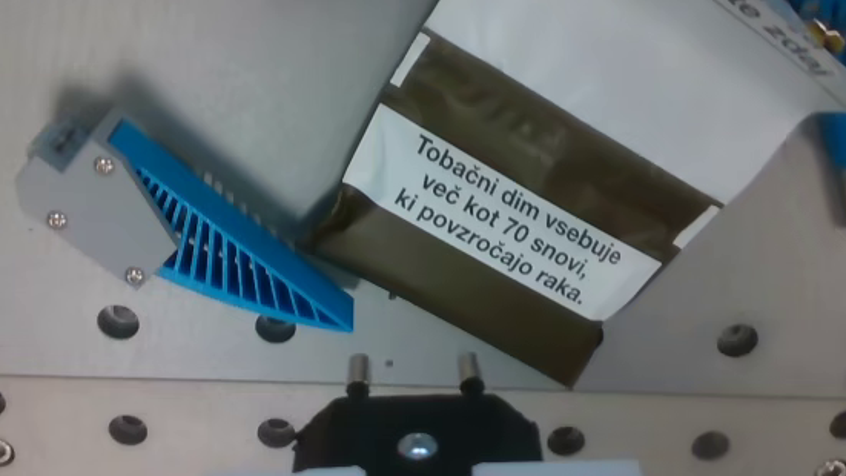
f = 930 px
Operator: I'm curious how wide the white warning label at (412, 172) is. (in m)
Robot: About 0.03 meters.
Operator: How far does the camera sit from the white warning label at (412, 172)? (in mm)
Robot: About 377 millimeters.
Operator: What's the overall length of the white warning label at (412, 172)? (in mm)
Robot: About 138 millimeters.
